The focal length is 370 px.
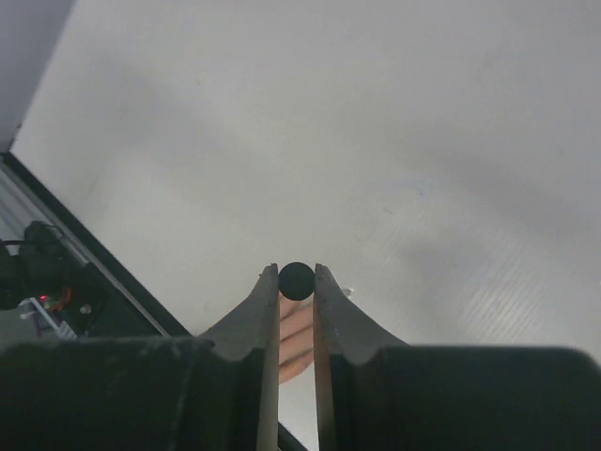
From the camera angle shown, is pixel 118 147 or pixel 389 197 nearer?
pixel 389 197

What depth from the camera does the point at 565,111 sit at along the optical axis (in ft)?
1.061

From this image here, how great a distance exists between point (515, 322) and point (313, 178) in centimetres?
24.4

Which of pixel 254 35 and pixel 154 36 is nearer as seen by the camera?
pixel 254 35

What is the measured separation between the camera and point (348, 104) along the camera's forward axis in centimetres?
39.7

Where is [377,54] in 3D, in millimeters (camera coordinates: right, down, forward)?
(80, -187, 387)

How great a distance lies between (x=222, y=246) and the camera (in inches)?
17.79

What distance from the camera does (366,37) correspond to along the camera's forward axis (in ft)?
1.284

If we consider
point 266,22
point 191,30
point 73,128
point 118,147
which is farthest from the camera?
point 73,128

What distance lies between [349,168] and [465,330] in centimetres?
19.8

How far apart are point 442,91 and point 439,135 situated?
0.044m

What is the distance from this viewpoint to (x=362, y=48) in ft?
1.289

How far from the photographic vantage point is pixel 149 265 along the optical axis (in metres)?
0.497

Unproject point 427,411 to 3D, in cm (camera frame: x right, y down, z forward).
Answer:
(1.1, 1.5, 3.0)

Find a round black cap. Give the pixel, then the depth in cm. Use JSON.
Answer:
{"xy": [298, 280], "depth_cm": 13.1}

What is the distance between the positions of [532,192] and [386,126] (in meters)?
0.151

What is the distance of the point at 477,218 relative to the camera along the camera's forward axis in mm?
347

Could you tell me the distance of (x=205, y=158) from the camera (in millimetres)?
465
